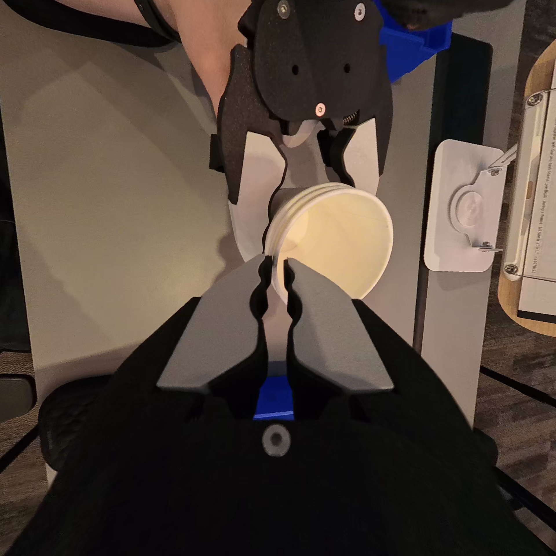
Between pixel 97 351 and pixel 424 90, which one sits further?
pixel 424 90

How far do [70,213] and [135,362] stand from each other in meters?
0.316

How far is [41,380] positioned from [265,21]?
0.427m

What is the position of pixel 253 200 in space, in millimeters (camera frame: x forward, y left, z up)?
(146, 15, 49)

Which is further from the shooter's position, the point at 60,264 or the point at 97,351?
the point at 97,351

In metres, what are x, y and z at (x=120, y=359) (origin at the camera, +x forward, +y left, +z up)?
(0.315, 0.214, -0.110)

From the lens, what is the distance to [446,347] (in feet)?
1.517

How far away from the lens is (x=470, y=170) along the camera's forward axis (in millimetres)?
417

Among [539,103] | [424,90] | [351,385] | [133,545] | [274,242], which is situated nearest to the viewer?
[133,545]

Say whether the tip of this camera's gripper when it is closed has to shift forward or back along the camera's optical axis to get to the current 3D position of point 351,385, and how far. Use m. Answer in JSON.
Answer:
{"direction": "back", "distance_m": 0.079}

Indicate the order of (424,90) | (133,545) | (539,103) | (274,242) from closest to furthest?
(133,545) → (274,242) → (539,103) → (424,90)

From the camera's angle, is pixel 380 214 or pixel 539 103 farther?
pixel 539 103

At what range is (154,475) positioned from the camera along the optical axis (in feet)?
0.142

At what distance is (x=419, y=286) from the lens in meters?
0.428

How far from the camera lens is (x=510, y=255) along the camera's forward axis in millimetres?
282

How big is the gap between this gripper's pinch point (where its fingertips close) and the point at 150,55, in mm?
331

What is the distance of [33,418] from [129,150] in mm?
1219

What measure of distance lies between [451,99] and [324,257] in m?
0.427

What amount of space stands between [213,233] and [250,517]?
1.037 ft

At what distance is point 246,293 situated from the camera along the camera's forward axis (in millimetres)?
97

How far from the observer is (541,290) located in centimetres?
27.5

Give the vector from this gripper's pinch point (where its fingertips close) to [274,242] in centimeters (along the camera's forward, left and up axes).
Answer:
(0.3, 0.2, 1.2)

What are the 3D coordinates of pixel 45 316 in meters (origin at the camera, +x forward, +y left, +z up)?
(0.288, 0.288, -0.047)

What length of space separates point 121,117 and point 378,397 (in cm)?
38.2

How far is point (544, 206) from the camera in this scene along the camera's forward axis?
0.877ft

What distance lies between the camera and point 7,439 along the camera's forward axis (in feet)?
2.925

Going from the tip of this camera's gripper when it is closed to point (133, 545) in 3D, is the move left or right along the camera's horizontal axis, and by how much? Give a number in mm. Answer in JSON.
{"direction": "left", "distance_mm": 22}
